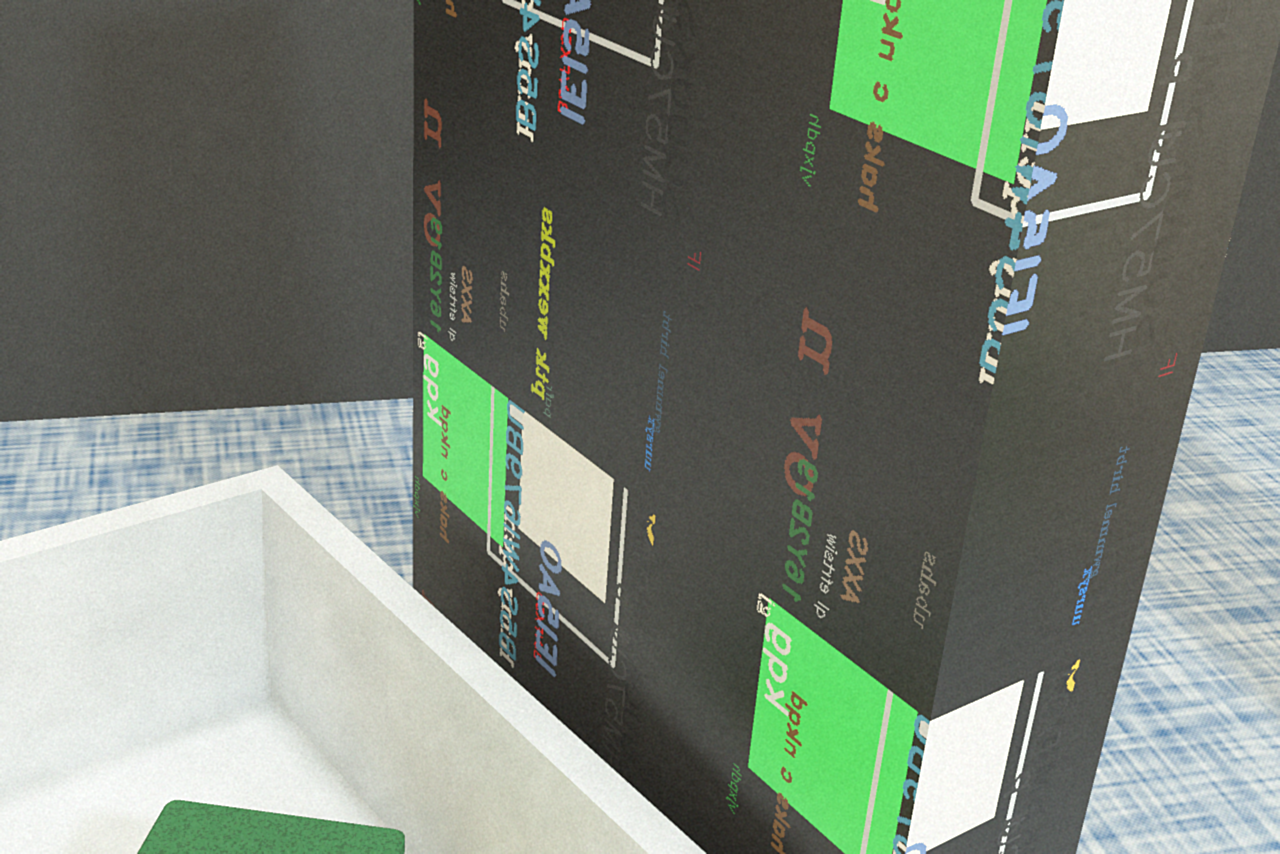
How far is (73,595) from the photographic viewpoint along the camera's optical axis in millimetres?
428

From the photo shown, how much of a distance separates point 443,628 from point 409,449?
0.243 m

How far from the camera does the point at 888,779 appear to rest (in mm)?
293

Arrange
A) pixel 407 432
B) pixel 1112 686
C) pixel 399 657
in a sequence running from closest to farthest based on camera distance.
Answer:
pixel 1112 686
pixel 399 657
pixel 407 432

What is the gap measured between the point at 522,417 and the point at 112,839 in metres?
0.166

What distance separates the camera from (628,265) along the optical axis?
32.6cm

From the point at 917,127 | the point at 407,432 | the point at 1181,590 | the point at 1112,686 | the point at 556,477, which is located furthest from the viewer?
the point at 407,432

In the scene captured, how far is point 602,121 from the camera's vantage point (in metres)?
0.322

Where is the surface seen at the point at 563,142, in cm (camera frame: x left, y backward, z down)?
(1.6, -33.6, -5.9)

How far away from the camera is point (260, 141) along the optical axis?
1.989 feet

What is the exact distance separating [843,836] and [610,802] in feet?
0.190

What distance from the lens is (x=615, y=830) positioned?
1.116ft

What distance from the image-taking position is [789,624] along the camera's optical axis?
12.11 inches

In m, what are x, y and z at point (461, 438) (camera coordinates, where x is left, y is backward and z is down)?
(0.045, -0.405, 0.003)

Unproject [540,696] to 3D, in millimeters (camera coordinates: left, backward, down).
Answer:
(25, -400, 67)

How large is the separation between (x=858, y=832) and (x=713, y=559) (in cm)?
6.0

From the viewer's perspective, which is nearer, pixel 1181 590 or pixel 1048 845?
pixel 1048 845

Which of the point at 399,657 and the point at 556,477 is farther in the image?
the point at 399,657

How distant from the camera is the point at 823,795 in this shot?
311 mm

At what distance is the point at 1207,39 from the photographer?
0.245 meters

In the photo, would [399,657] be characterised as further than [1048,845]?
Yes

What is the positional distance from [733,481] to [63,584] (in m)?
0.206

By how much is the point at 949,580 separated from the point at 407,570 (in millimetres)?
318
